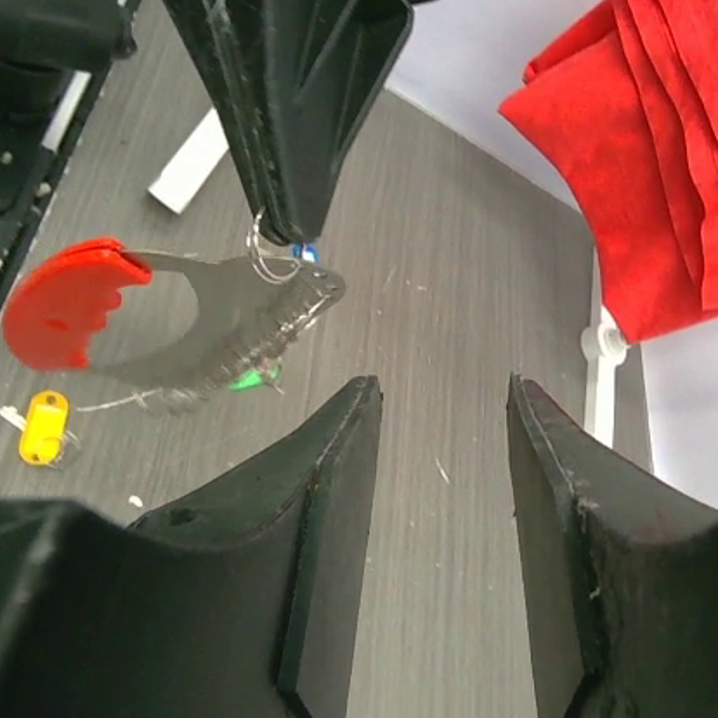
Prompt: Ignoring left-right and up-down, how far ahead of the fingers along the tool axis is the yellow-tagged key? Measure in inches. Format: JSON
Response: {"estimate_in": 5.1}

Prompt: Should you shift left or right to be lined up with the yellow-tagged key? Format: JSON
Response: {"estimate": "left"}

